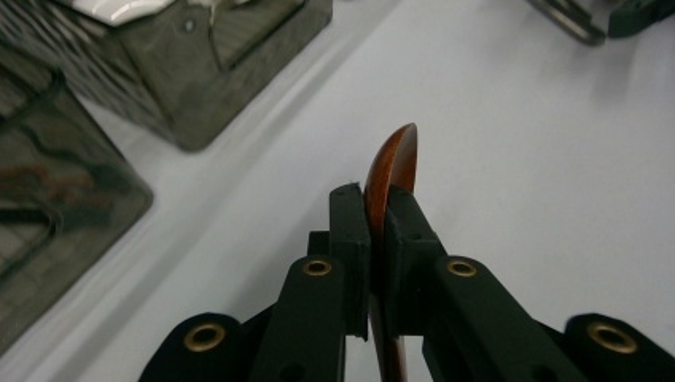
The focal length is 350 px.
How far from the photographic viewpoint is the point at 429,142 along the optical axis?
200 millimetres

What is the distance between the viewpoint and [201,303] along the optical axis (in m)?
0.15

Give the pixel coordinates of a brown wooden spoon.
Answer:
(394, 163)

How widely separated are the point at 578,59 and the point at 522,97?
2.51 inches

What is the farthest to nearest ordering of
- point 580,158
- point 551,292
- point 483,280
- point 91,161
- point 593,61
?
point 593,61
point 580,158
point 551,292
point 91,161
point 483,280

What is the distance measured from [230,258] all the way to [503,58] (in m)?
0.22

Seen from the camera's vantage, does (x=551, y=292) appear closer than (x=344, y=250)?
No

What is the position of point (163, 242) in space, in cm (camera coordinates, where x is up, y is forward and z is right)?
(-2.5, 16.4, -8.3)

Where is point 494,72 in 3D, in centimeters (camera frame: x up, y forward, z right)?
(8.0, 23.2, 10.5)

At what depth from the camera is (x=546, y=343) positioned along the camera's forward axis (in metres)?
0.05

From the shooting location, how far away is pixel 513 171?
0.19 meters

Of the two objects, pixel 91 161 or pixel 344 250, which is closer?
pixel 344 250

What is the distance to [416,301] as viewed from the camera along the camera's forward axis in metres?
0.08

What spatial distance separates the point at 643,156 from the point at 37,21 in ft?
1.05

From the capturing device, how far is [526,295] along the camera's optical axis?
158 millimetres

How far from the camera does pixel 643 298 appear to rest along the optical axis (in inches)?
6.25

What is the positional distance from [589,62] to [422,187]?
0.17m

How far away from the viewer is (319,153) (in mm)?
193
